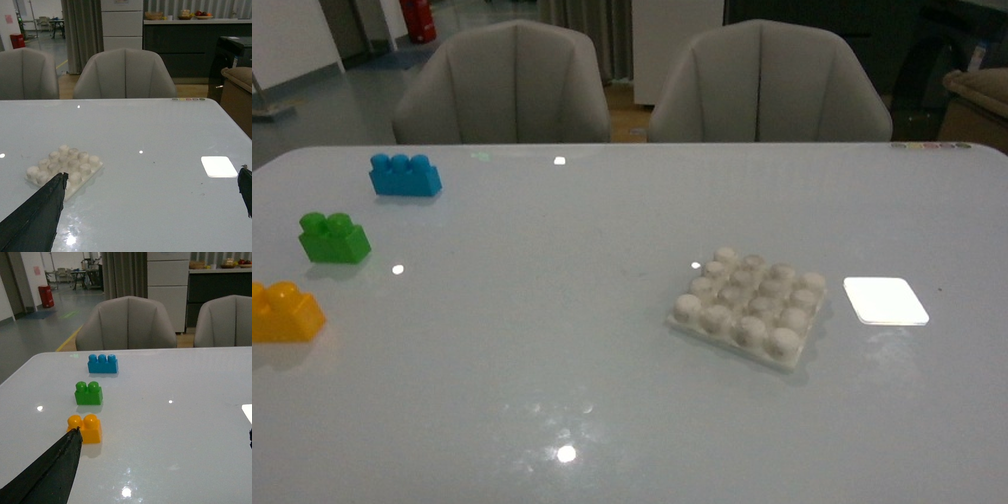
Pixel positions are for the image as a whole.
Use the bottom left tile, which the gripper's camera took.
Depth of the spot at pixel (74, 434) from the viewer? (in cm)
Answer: 9.6 cm
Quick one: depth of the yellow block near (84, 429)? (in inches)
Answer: 16.5 in
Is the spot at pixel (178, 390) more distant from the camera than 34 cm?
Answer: yes
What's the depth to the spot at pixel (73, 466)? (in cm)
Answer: 9.4 cm
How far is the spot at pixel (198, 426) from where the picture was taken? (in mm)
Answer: 459 mm
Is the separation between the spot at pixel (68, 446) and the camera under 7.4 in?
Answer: yes
